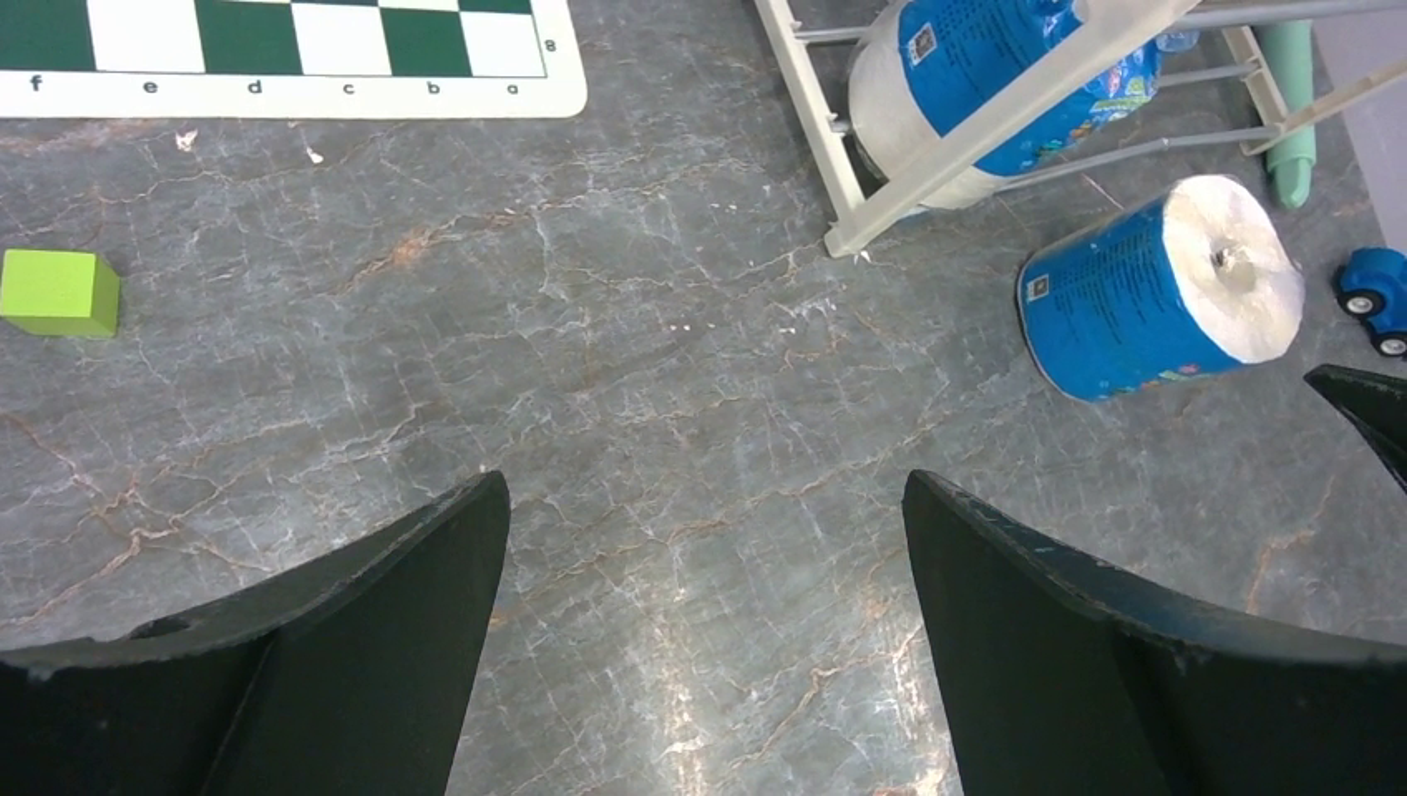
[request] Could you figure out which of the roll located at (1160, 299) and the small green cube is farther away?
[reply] The roll
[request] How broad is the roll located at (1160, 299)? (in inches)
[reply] 3.8 inches
